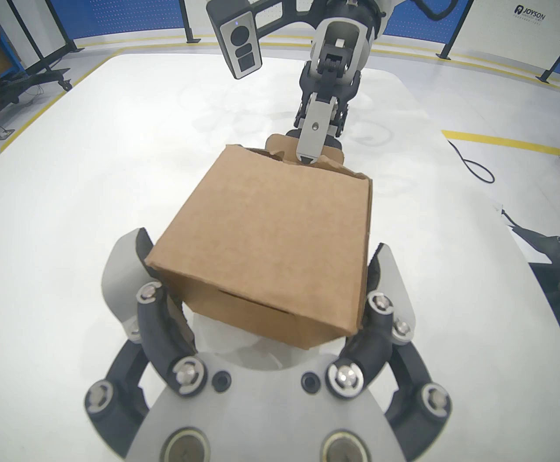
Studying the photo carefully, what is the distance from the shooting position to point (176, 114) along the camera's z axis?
0.284 meters

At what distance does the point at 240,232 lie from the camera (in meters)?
0.085

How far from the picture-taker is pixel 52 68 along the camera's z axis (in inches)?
80.85

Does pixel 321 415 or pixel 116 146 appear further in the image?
pixel 116 146

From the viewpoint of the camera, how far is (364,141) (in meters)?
0.269

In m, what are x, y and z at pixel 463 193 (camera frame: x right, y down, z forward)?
(0.223, -0.048, 0.226)

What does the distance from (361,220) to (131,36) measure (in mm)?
3565

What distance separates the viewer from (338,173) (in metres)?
0.109

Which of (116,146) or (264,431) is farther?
(116,146)

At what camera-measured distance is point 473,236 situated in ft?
0.632

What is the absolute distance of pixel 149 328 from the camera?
71 millimetres

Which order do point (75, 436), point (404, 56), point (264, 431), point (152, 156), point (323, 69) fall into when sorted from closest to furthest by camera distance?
point (264, 431)
point (75, 436)
point (323, 69)
point (152, 156)
point (404, 56)

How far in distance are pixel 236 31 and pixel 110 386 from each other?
9.87 inches

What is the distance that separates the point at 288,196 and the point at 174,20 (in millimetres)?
3256

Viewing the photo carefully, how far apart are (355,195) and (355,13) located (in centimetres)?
17.7

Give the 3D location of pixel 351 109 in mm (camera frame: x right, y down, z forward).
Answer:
(128, -192, 313)

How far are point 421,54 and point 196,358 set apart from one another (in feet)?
11.480

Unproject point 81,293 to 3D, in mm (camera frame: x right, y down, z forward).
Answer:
(-138, 43, 148)

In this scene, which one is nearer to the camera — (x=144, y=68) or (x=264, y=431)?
(x=264, y=431)

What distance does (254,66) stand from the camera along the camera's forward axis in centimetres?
21.1

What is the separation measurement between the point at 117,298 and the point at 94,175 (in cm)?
20.6

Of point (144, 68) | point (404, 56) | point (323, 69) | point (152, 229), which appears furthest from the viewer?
point (404, 56)

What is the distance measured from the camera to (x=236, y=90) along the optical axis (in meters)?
0.328
